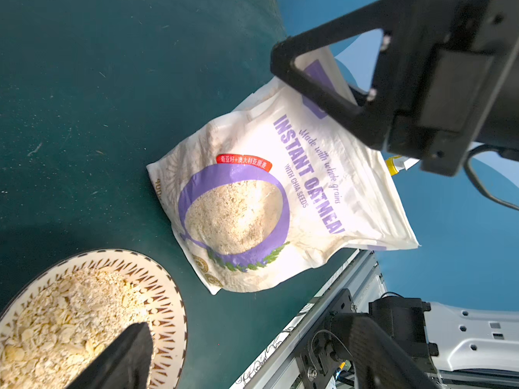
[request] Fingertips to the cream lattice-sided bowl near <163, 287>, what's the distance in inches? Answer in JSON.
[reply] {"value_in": 4.8}
